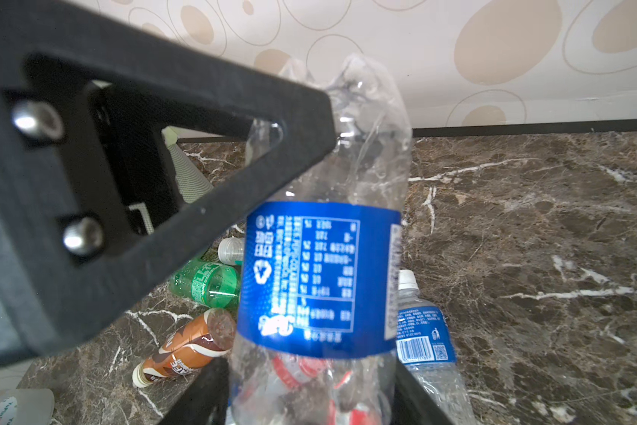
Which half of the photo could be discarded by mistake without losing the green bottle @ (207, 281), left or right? Right.
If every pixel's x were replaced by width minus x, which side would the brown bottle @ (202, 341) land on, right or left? Right.
